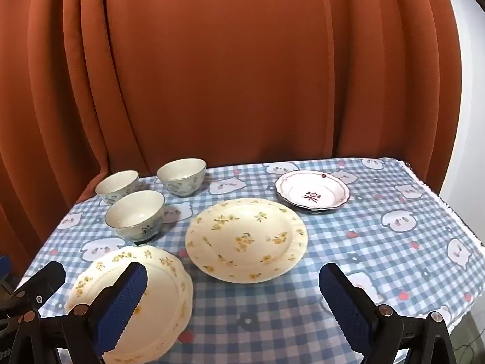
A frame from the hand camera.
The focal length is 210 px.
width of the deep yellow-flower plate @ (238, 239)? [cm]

Approximately 20.5cm.

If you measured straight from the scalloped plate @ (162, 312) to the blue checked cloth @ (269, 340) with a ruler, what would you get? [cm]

About 15.2cm.

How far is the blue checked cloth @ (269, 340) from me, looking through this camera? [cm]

Somewhere near 23.0cm.

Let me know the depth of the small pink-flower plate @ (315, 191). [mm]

The small pink-flower plate @ (315, 191) sits about 497mm away.

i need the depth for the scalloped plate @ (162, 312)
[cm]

About 26.2cm from the camera.

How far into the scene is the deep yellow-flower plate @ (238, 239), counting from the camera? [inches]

I'd estimate 15.2in.

